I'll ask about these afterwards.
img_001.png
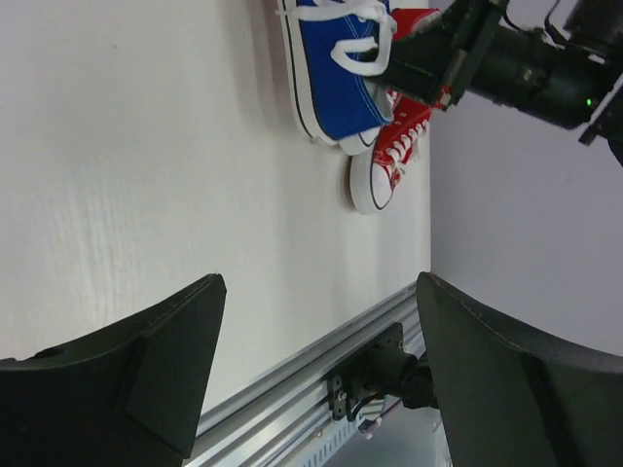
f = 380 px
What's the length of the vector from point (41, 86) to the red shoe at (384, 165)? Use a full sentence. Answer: Between point (41, 86) and the red shoe at (384, 165), the distance is 35.9 centimetres.
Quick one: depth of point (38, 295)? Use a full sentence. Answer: In this image, the depth of point (38, 295) is roughly 23.6 centimetres.
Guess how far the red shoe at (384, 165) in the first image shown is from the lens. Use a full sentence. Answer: The red shoe at (384, 165) in the first image shown has a depth from the camera of 48.3 centimetres.
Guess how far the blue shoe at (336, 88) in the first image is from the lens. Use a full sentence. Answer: From the lens, the blue shoe at (336, 88) in the first image is about 32.7 centimetres away.
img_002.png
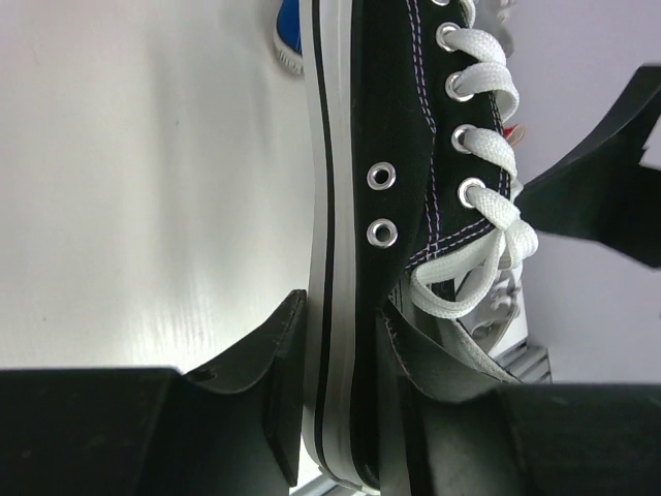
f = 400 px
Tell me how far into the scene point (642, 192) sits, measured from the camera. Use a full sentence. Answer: Relative to the camera, point (642, 192) sits at a depth of 21.6 centimetres.
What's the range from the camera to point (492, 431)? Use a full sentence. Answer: The distance between the lens and point (492, 431) is 3.6 centimetres.
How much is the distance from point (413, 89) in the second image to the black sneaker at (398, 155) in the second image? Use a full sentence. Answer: The 3D distance between point (413, 89) in the second image and the black sneaker at (398, 155) in the second image comes to 2.2 centimetres.
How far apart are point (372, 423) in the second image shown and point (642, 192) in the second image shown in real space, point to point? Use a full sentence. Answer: A string stretched from point (372, 423) in the second image shown to point (642, 192) in the second image shown would measure 20.3 centimetres.
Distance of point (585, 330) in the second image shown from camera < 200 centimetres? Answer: yes
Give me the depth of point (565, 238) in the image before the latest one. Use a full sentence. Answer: The distance from the camera to point (565, 238) in the image before the latest one is 65.0 centimetres.
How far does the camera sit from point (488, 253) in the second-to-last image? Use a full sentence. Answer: Relative to the camera, point (488, 253) in the second-to-last image sits at a depth of 73.3 centimetres.
